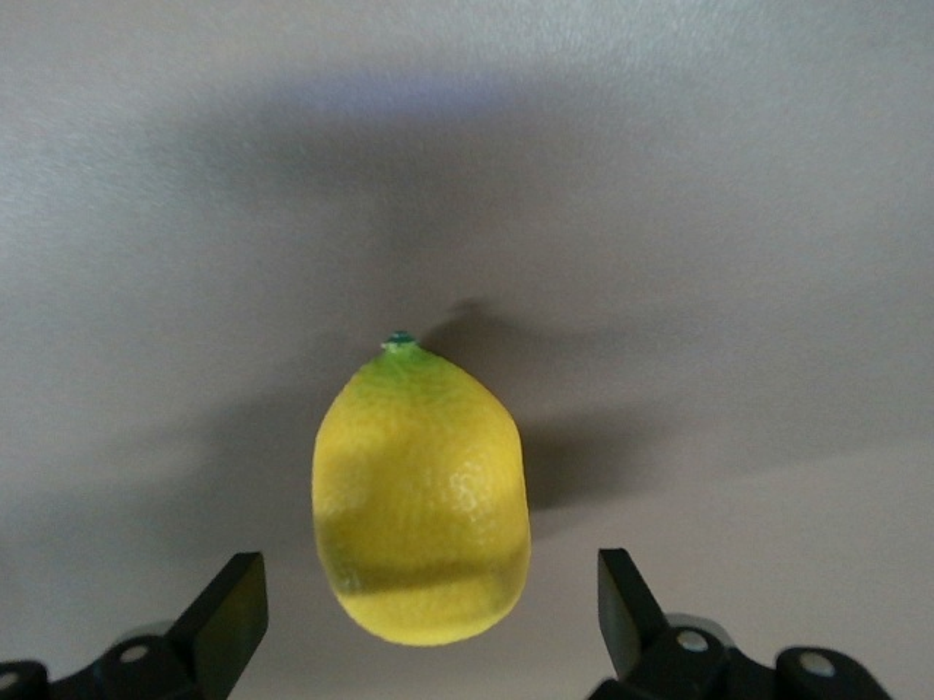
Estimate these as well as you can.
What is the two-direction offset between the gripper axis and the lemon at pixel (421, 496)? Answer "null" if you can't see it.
left 0.00 m; up 0.03 m
